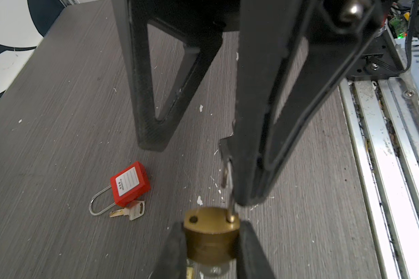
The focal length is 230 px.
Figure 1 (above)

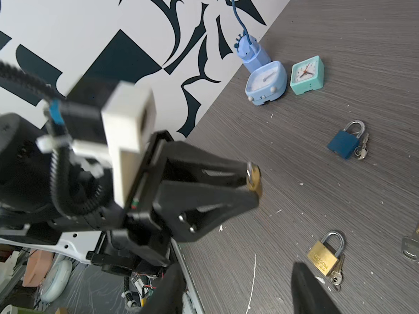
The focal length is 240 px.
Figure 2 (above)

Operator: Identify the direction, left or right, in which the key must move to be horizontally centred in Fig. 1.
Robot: Right
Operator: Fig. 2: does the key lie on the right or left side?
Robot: Right
